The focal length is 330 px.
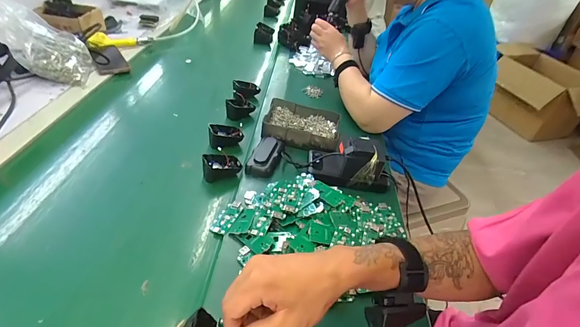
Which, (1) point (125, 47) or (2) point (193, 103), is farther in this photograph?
(2) point (193, 103)

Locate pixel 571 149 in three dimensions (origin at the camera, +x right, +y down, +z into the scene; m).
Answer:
(1.895, -0.094, 2.213)

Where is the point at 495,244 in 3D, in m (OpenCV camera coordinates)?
(0.206, 0.081, 0.329)

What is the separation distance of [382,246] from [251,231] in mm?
205

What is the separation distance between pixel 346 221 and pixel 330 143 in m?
0.20

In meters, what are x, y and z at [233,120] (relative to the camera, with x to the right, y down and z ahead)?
(-0.129, -0.099, 0.750)

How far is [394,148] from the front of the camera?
2.713ft

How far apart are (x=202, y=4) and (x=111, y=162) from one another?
1.48 metres

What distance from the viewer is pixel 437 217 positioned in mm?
949

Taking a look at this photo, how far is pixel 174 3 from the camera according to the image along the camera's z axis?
1418 mm

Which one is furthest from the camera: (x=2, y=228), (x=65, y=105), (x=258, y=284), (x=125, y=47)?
(x=125, y=47)

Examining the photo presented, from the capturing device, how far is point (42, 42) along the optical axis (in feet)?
2.58

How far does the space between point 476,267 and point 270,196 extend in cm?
29.6

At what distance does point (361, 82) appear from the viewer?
2.582 ft

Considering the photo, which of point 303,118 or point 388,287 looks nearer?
point 388,287

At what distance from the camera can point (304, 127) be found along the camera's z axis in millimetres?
730

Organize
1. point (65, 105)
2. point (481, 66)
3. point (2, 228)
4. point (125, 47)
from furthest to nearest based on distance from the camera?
point (125, 47) → point (65, 105) → point (481, 66) → point (2, 228)

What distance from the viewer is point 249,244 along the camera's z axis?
47.5 cm

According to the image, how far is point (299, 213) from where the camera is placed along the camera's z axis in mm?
508

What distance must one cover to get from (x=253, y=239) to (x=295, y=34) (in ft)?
2.89

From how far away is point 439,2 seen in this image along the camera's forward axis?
2.284 ft

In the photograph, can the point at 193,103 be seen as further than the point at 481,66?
Yes

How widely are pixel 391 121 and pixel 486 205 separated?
4.542 ft
